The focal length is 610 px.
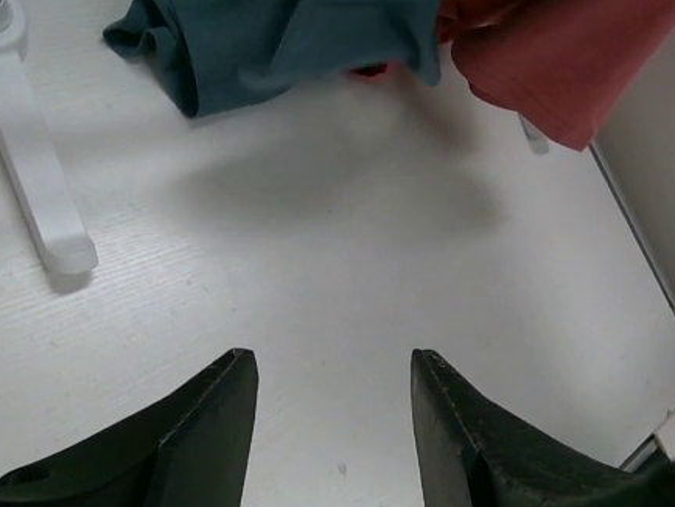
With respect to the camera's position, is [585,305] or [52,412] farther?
[585,305]

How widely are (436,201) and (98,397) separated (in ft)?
1.139

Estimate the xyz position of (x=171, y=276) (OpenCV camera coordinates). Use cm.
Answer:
(-12.1, 1.7, 44.9)

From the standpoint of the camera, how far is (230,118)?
1.680 feet

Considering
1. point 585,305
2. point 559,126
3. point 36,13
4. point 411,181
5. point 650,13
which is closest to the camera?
point 650,13

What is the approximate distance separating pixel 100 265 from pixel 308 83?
0.824ft

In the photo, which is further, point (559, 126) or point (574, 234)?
point (574, 234)

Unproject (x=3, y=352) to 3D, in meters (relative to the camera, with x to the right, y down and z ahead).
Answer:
(-0.211, 0.063, 0.384)

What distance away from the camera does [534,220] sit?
64.5 cm

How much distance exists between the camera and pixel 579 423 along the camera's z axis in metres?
0.586

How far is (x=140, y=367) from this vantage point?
0.419 metres

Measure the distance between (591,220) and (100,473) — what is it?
69.8 cm

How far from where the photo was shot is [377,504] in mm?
465

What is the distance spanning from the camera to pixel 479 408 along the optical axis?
10.0 cm

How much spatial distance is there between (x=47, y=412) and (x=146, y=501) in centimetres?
35.9

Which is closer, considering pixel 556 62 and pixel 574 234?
pixel 556 62

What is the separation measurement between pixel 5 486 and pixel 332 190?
0.476 metres

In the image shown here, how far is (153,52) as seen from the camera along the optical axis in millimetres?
498

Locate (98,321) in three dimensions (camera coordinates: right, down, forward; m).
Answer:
(-0.163, 0.046, 0.416)

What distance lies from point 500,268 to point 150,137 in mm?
345

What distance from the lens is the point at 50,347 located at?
397 millimetres

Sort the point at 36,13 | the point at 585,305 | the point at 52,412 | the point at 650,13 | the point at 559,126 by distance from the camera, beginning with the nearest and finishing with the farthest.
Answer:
the point at 52,412
the point at 650,13
the point at 36,13
the point at 559,126
the point at 585,305

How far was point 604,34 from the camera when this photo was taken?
0.450 m
